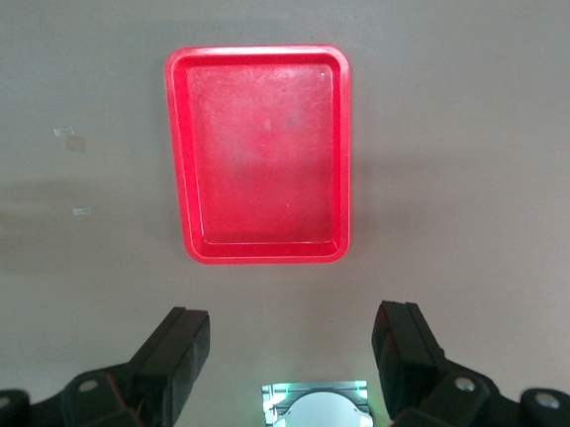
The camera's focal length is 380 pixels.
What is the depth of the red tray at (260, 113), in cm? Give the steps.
Actual span ≈ 32.9 cm
Edge pixels: (257, 46), (261, 262)
Apparent span = √((261 − 257)² + (262 − 46)²) = 216 px
Depth = focal length × actual span ÷ apparent span = 380 × 32.9 ÷ 216 = 57.9 cm
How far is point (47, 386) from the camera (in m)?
0.722
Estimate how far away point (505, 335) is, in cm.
68.6
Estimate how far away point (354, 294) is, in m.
0.666
